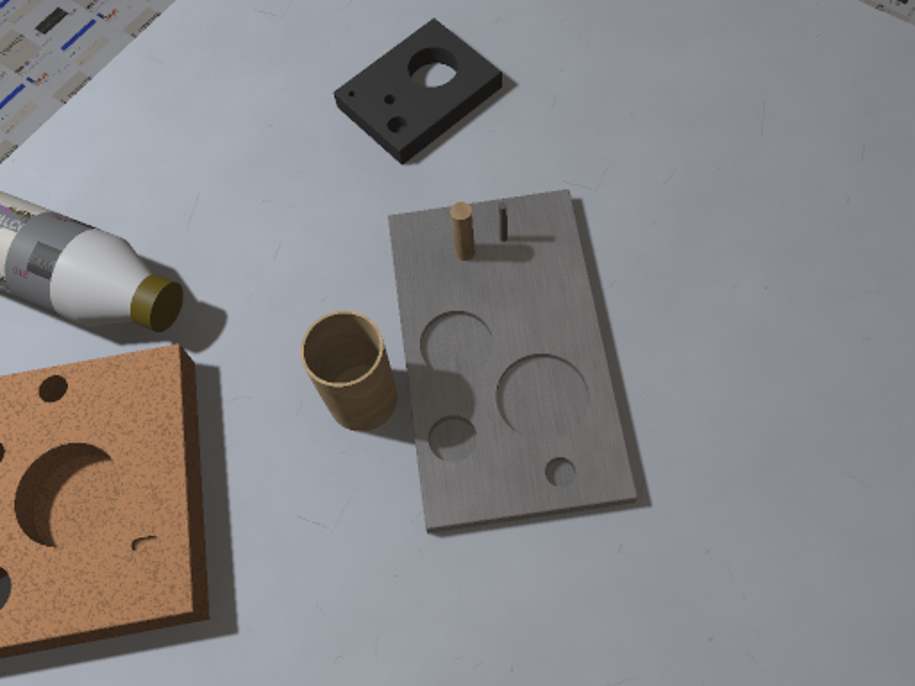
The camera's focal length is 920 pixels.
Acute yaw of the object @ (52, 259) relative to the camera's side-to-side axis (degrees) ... 24
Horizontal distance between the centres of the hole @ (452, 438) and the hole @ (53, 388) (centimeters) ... 21.6
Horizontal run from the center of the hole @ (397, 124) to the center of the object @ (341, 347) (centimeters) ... 17.6
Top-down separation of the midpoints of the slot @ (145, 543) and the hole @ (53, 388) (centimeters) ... 10.5
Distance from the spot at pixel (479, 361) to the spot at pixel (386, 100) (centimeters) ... 18.8
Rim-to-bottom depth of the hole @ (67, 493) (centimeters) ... 2.1
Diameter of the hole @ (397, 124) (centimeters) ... 1.3
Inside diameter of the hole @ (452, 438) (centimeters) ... 2.6
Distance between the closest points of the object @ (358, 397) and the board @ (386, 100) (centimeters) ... 13.7
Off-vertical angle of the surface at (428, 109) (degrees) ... 90
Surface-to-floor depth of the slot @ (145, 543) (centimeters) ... 0.3
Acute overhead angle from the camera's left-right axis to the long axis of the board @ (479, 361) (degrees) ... 82
